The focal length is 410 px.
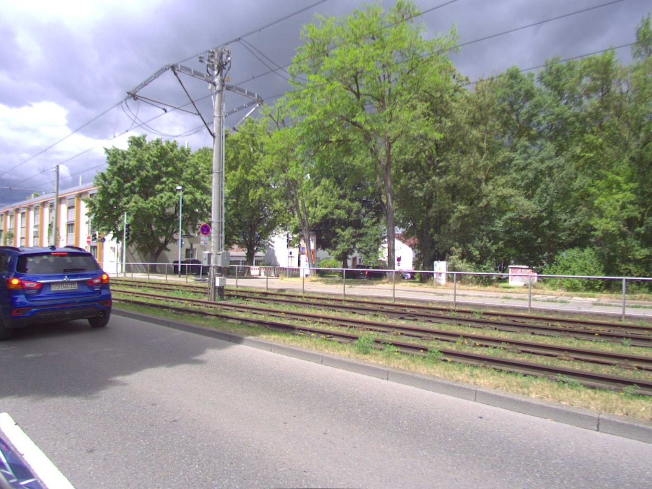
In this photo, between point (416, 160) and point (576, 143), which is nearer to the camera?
point (576, 143)

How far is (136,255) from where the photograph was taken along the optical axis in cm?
3856

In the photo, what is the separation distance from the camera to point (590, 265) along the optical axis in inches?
736

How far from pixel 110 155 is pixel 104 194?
323cm

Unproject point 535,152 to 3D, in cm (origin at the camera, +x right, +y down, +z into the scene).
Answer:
(1126, -484, 2216)

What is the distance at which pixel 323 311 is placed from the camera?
37.8ft

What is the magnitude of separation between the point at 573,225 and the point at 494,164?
16.6ft

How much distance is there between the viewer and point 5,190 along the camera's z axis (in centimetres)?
3684

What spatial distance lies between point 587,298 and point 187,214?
29.3m

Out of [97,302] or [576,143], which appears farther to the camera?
[576,143]

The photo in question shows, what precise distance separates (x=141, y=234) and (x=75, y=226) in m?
13.5

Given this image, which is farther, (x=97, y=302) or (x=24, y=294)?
(x=97, y=302)

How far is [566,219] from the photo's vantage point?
970 inches

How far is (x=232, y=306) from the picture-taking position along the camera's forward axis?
12272mm

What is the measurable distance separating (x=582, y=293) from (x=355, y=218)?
63.3 feet

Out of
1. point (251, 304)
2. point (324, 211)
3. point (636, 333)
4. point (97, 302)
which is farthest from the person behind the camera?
point (324, 211)

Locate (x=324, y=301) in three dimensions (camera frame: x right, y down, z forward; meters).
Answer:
(-0.07, 1.89, 13.81)

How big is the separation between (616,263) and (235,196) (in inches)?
1635

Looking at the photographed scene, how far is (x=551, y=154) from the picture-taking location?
843 inches

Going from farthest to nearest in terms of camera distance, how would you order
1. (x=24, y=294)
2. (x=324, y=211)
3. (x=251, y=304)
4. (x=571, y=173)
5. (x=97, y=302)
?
(x=324, y=211)
(x=571, y=173)
(x=251, y=304)
(x=97, y=302)
(x=24, y=294)

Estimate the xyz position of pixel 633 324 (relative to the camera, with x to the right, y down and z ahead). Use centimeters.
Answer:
(683, 174, 920)

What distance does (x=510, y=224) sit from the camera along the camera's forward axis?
74.2 feet

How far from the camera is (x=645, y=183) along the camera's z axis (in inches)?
700
